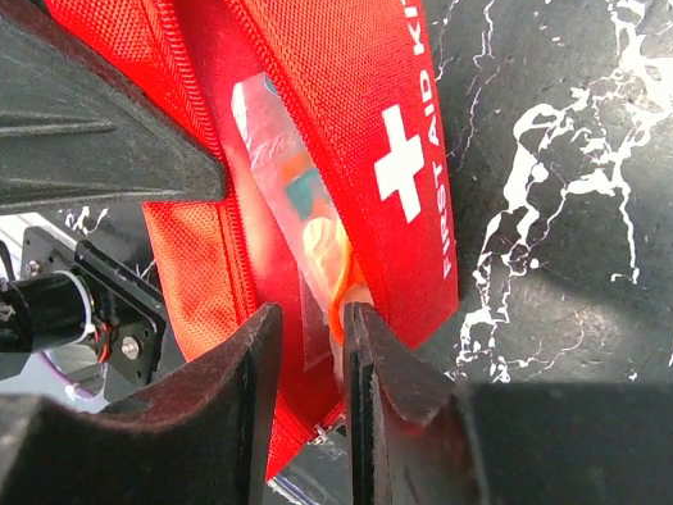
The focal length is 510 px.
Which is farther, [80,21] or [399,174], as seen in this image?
[399,174]

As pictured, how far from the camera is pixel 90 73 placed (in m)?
0.125

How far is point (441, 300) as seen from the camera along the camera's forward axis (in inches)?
7.86

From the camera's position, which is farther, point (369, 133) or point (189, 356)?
point (189, 356)

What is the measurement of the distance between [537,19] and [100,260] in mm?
374

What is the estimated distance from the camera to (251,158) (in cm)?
15.5

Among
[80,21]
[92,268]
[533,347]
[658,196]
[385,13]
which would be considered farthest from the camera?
[92,268]

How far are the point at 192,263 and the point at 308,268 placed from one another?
0.122ft

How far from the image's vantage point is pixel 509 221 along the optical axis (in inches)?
9.71

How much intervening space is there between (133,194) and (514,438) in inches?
5.48

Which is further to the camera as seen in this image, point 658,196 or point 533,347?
point 533,347

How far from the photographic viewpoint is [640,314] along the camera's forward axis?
0.222 meters

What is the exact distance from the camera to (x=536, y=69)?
0.230 m

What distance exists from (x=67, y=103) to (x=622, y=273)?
22.4 centimetres

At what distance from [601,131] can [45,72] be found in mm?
212

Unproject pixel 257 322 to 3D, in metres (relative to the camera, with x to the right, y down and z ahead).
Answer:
(-0.019, 0.017, 0.122)

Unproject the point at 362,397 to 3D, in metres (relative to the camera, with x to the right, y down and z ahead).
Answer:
(0.005, 0.027, 0.092)

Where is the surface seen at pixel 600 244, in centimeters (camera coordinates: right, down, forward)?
(12.0, -0.4, 22.6)

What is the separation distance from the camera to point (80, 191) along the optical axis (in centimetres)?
14.7

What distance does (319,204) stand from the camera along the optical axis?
17.1 cm

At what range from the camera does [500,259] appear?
25.2 cm

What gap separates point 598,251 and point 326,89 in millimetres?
159

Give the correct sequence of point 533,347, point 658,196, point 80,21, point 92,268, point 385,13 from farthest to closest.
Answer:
point 92,268
point 533,347
point 658,196
point 385,13
point 80,21
